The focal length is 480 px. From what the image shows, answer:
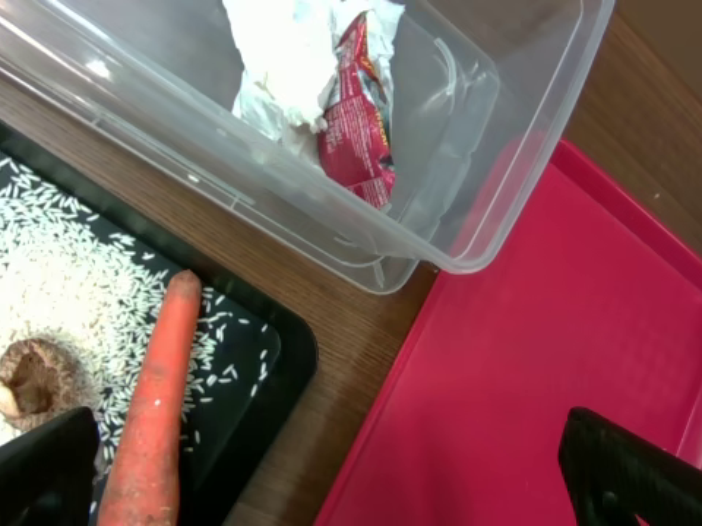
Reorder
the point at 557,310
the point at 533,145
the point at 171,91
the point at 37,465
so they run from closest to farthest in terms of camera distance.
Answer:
the point at 37,465, the point at 171,91, the point at 533,145, the point at 557,310

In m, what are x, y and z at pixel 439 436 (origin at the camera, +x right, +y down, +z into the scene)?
(0.060, 0.117, 0.322)

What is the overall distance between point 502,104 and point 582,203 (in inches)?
4.38

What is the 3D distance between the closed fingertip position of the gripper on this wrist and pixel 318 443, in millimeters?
214

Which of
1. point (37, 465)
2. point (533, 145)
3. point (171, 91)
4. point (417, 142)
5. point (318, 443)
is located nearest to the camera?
point (37, 465)

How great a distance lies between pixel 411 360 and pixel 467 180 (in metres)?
0.126

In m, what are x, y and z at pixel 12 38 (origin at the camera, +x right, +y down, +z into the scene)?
(-0.171, -0.113, 0.231)

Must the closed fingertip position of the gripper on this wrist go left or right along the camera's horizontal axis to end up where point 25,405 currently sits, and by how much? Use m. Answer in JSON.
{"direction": "left", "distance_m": 0.141}

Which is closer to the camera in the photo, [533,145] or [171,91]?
[171,91]

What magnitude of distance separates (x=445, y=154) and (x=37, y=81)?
0.803ft

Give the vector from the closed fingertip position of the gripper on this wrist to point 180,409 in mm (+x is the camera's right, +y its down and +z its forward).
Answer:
(-84, 42, 146)

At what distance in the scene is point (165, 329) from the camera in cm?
24.2

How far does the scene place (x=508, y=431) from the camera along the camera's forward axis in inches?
13.50

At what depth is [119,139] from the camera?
25.3 centimetres

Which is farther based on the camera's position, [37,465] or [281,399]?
[281,399]

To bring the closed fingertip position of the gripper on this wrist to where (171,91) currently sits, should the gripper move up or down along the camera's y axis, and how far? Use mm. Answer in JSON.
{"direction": "up", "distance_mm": 98}

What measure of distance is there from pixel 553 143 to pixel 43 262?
263 millimetres

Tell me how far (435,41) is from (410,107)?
0.050 metres

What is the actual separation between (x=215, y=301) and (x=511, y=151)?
0.183 m

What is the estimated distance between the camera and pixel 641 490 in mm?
73

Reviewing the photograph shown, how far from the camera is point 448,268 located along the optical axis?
8.35 inches

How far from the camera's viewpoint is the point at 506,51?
0.320 meters

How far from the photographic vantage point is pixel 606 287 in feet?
1.256

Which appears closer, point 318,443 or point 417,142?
point 318,443

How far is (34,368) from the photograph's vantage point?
21.6 centimetres

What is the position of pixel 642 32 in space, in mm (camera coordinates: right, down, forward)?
(250, -197, 412)

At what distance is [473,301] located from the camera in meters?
0.336
